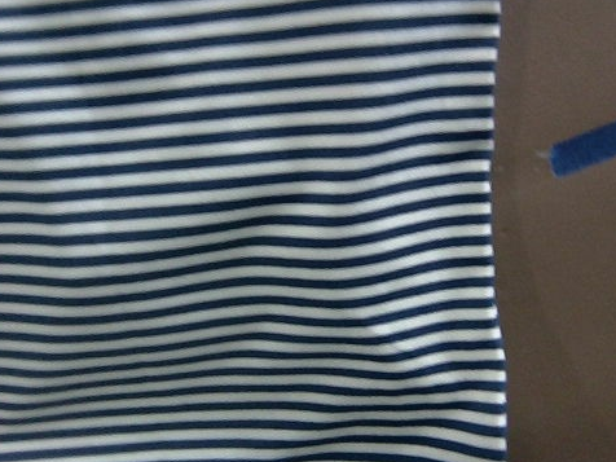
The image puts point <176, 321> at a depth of 20 centimetres.
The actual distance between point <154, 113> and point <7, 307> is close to 8 centimetres.
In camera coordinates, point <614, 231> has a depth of 18 centimetres.
